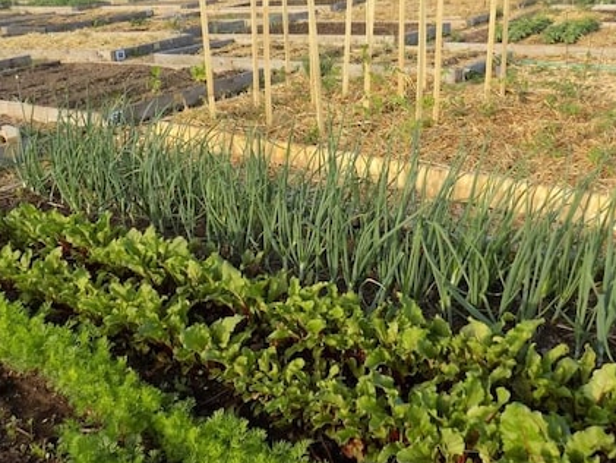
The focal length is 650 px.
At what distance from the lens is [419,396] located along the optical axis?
73.8 inches

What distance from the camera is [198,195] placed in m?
3.34

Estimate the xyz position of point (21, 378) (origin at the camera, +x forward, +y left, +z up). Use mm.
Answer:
(2564, 1131, -580)

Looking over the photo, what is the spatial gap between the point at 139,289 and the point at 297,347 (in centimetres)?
70

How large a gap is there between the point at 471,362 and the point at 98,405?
1245 mm

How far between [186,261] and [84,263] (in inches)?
26.6

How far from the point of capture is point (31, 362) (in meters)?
2.44

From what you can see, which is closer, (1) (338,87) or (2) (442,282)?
(2) (442,282)

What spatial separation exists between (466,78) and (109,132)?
181 inches

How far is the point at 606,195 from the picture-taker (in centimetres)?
396

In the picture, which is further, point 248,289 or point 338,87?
point 338,87

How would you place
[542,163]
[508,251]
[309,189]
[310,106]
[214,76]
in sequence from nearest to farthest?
[508,251], [309,189], [542,163], [310,106], [214,76]

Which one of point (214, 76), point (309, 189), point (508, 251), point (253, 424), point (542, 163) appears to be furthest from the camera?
point (214, 76)

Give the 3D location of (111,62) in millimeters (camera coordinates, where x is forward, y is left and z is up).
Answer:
(8798, 2642, 2276)

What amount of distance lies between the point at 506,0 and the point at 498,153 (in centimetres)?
166

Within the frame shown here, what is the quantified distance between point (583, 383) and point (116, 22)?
1390 cm

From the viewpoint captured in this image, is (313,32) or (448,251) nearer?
(448,251)

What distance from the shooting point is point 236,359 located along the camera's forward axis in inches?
86.4

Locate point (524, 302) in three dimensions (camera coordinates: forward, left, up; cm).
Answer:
(235, -77, -25)

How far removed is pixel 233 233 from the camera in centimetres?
300

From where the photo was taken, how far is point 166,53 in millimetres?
8871

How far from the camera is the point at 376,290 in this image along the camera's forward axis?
109 inches

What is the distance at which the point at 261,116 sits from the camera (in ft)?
19.3
